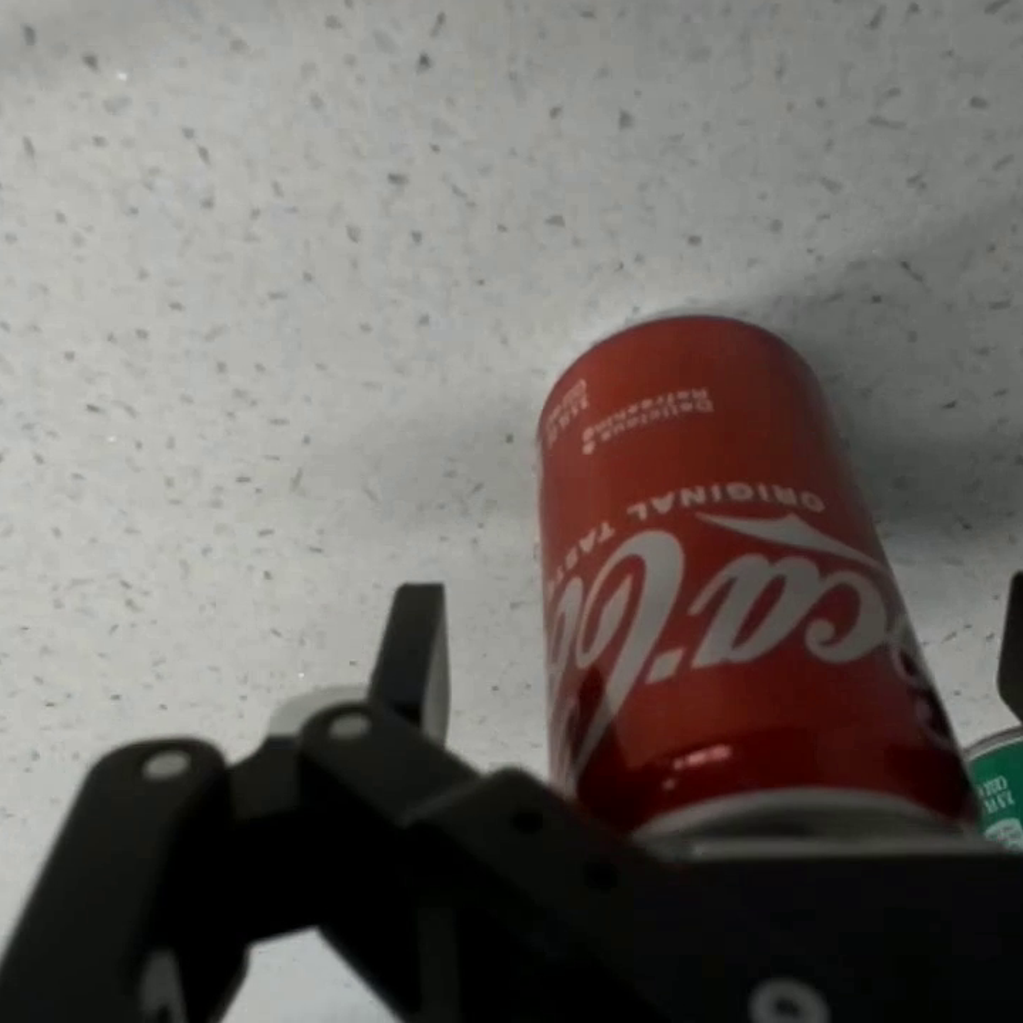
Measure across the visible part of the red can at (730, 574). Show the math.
Actual span ≈ 5.2 cm
Edges: (543, 583), (888, 567)
Span in pixels = √((888 - 543)² + (583 - 567)²) = 345 px
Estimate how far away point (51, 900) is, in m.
0.088
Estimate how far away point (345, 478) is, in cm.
21.9
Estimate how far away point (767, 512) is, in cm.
14.9
